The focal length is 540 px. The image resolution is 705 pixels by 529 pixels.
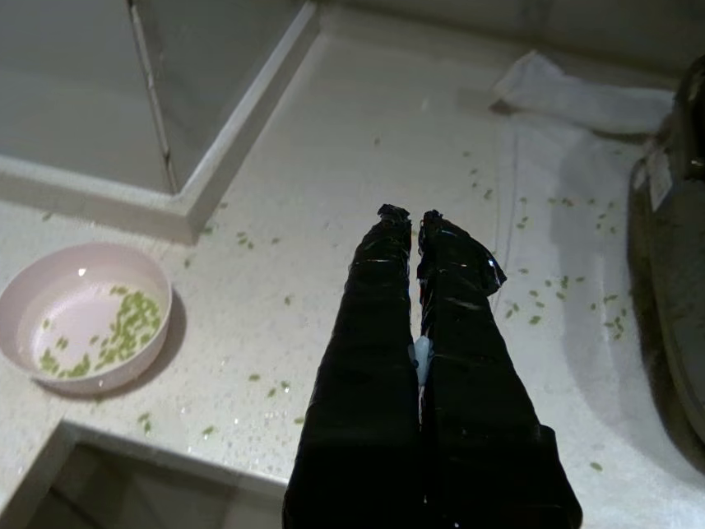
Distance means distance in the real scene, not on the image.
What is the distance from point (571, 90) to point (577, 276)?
0.909ft

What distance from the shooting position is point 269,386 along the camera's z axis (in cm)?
40.4

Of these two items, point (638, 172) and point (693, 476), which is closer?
point (693, 476)

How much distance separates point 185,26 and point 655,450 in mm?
474

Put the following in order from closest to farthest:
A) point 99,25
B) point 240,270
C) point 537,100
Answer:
point 99,25 → point 240,270 → point 537,100

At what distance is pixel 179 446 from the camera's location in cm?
36.9

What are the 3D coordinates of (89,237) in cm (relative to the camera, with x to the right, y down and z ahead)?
(-23.2, -2.4, 47.3)

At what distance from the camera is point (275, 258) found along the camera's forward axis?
481 mm

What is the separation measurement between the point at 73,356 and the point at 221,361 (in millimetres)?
107

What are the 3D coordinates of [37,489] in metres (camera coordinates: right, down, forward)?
(-0.217, 0.155, 0.364)

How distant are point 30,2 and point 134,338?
0.779 feet

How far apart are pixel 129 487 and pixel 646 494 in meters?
0.406

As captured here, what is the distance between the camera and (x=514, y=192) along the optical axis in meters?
0.561

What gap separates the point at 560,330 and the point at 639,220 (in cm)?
17.8

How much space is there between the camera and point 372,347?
0.092m

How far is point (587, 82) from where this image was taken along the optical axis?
0.661m

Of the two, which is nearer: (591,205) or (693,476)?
(693,476)

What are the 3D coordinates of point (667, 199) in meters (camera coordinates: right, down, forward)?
(0.262, -0.054, 0.440)

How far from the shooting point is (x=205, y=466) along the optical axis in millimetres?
371

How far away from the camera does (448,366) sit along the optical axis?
0.088m

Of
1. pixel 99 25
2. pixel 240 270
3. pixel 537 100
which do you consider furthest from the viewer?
pixel 537 100

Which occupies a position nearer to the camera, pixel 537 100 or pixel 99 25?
pixel 99 25

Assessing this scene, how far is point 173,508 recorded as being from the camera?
1.542ft
